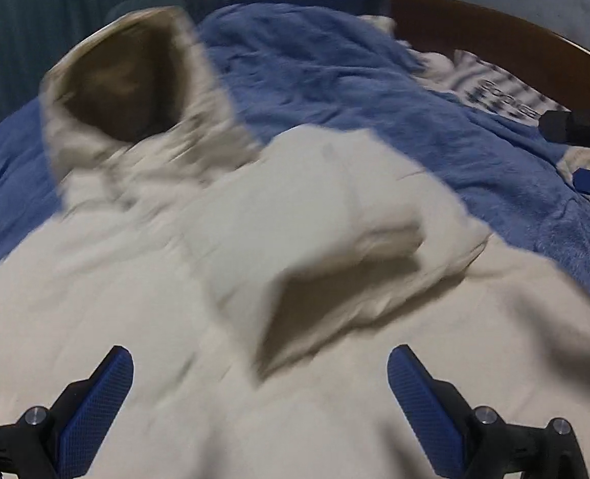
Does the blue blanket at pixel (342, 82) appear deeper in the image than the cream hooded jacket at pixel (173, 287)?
Yes
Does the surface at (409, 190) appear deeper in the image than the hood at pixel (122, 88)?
No
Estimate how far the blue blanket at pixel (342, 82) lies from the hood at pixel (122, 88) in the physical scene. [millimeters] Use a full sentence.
The estimated distance from the blue blanket at pixel (342, 82) to the hood at pixel (122, 88) is 430 mm.
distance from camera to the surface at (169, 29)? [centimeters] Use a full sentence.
Relative to the camera, the surface at (169, 29) sits at a depth of 34.4 cm.
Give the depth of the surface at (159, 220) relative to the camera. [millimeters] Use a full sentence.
In this image, the depth of the surface at (159, 220) is roughly 306 mm.
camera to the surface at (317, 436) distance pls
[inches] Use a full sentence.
Looking through the camera, the surface at (317, 436) is about 6.0 in away.
